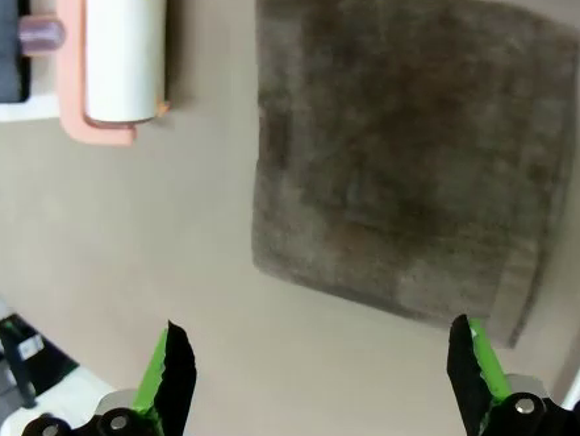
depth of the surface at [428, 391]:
276 mm
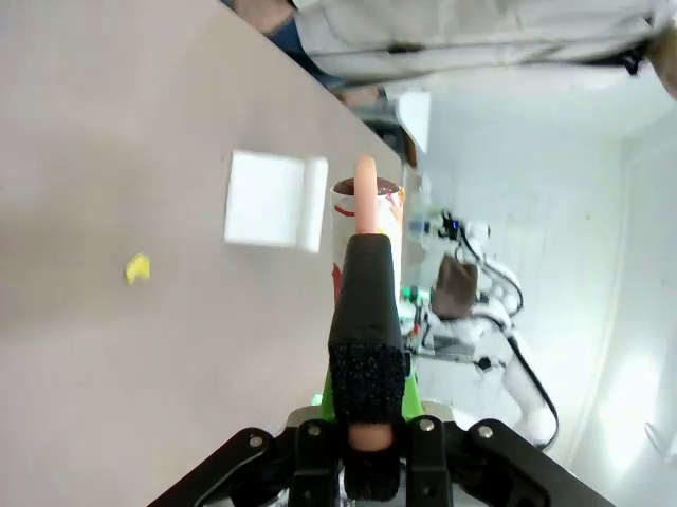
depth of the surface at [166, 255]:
345 mm
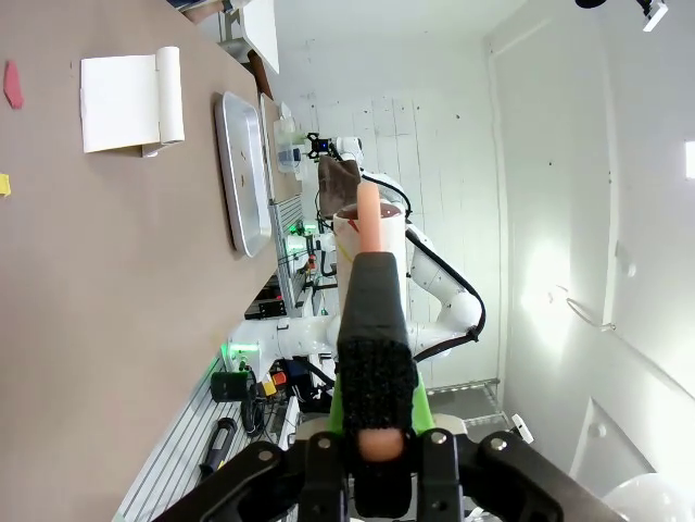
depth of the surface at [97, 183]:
348 mm
